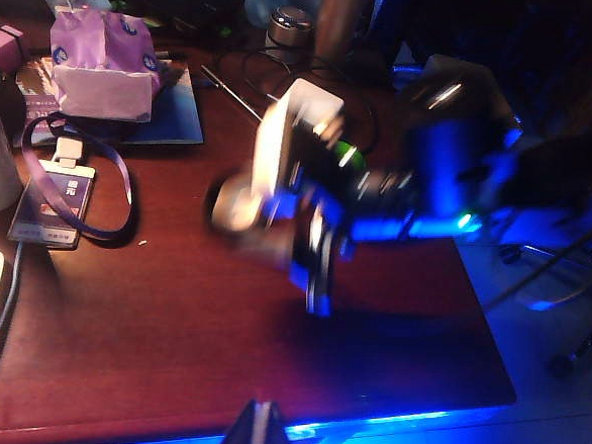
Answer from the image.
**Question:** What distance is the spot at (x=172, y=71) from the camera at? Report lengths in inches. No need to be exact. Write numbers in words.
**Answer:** Twenty-five inches.

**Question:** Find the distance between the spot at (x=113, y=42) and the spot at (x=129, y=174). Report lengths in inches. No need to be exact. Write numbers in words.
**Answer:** Six inches.

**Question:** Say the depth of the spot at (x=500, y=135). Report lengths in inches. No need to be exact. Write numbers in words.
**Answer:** Eleven inches.

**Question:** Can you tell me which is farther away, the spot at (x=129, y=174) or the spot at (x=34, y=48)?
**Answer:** The spot at (x=34, y=48).

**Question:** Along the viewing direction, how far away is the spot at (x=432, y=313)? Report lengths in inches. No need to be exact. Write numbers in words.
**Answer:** Twenty inches.

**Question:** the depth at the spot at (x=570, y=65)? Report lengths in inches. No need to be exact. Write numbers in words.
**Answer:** Seventy-three inches.

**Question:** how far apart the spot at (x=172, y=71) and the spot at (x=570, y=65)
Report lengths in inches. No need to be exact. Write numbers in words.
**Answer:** Seventy-two inches.

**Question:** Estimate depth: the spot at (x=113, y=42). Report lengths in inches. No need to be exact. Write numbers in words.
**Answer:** Twenty-one inches.

